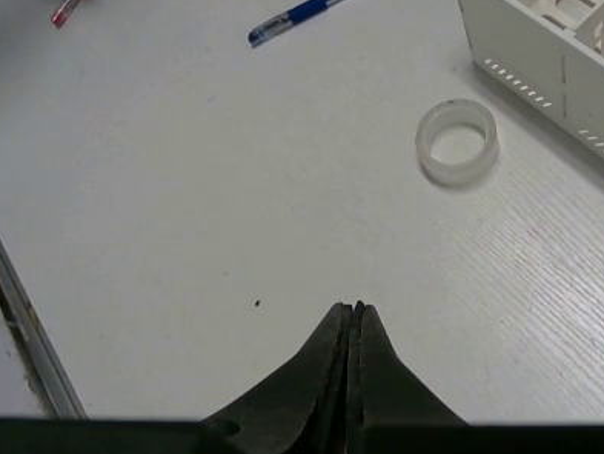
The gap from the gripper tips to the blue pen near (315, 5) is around 14.6 inches.
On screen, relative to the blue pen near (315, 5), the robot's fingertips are lower.
